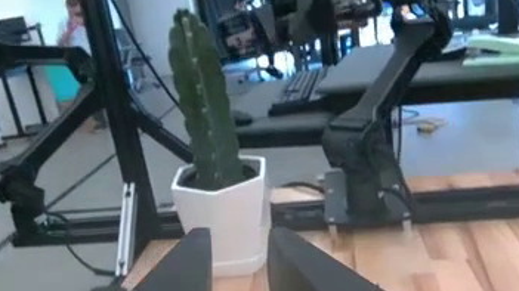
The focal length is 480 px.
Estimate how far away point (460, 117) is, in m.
3.646
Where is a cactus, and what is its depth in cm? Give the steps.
Position in the image: (192, 52)
Edge pixels: (188, 10), (219, 188)
Span in pixels = √((219 - 188)² + (188 - 10)²) = 181 px
Physical span ≈ 23.4 cm
Depth = focal length × physical span / span in pixels = 480 × 23.4 / 181 = 62.1 cm
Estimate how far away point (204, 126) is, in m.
0.634
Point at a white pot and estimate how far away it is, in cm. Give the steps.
Position in the image: (228, 210)
Edge pixels: (181, 221), (269, 212)
Span in pixels = √((269 - 181)² + (221 - 212)²) = 88 px
Physical span ≈ 12.4 cm
Depth = focal length × physical span / span in pixels = 480 × 12.4 / 88 = 67.6 cm
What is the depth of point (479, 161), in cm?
282.1
